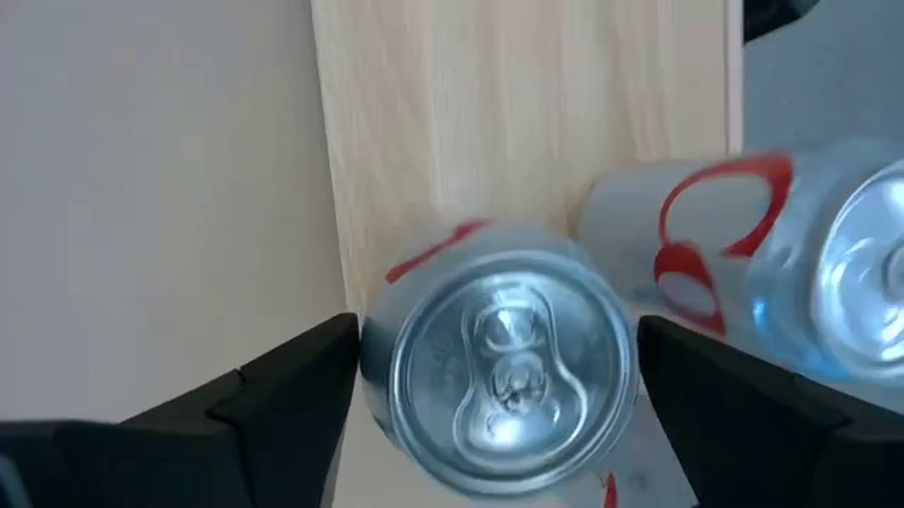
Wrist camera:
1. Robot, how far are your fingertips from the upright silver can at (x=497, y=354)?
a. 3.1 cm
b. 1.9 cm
b
